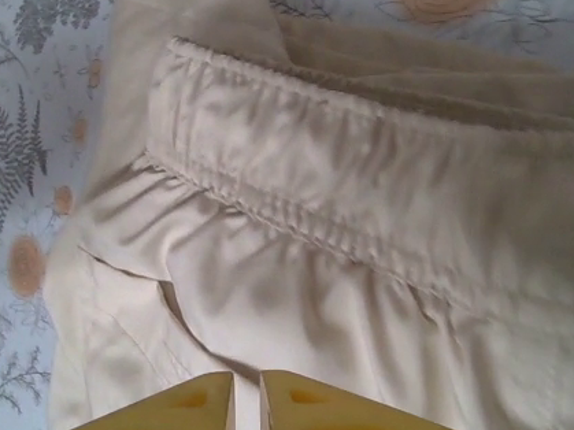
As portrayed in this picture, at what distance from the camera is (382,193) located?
143mm

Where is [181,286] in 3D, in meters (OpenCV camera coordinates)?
(-0.033, 0.022, 0.165)

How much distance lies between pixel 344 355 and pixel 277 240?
3.7 centimetres

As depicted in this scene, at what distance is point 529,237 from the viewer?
12.9 centimetres

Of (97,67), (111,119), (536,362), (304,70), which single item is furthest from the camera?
(97,67)

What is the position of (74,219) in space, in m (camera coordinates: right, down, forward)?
(-0.085, 0.002, 0.208)

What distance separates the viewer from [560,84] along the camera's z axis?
6.14 inches

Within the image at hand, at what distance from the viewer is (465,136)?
13.7 centimetres

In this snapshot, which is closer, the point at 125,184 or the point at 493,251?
the point at 493,251

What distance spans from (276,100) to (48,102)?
219 mm

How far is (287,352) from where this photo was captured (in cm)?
14.4

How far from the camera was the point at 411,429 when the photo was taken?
0.233ft

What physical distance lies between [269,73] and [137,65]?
0.08 m

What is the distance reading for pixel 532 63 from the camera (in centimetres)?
17.2

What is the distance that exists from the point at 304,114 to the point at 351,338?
0.208ft

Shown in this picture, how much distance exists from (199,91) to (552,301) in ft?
0.38

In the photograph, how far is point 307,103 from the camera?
0.15m

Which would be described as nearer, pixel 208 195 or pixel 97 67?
pixel 208 195

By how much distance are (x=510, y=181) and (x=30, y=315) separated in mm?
295

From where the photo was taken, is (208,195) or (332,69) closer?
(208,195)

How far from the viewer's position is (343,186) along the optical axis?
0.15m

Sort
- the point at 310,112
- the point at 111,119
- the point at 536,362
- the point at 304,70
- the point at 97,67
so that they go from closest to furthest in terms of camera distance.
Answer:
the point at 536,362 → the point at 310,112 → the point at 304,70 → the point at 111,119 → the point at 97,67

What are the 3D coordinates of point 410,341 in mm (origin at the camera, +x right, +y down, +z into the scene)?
(30, 31, 138)
